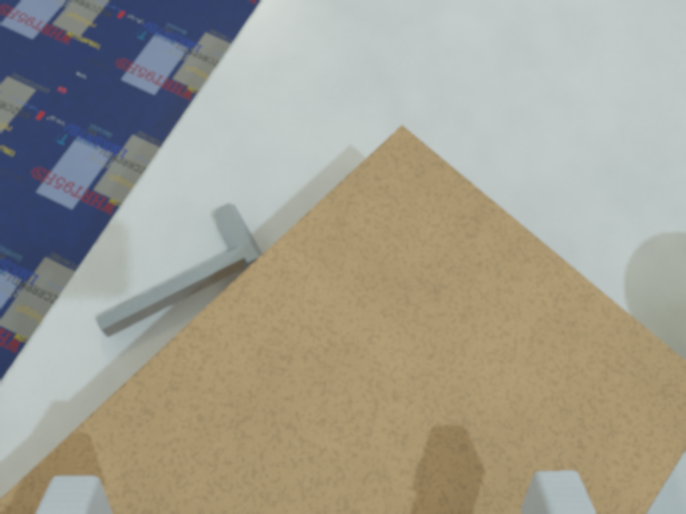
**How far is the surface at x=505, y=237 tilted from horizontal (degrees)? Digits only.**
0

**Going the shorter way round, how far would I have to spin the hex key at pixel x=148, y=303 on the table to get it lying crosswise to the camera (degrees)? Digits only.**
31

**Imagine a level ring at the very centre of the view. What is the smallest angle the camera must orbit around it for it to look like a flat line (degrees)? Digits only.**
70

